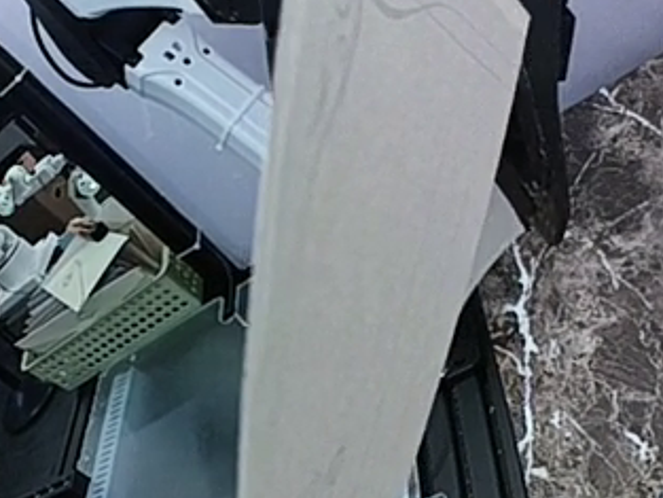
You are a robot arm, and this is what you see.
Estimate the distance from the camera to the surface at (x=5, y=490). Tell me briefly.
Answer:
250.0 cm.
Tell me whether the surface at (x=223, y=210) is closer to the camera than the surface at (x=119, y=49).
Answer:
no
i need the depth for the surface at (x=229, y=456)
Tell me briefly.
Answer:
Looks like 66.7 cm.
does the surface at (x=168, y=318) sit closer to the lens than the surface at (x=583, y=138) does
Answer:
no
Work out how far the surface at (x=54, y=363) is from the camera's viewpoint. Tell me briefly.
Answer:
I'd estimate 92.3 cm.
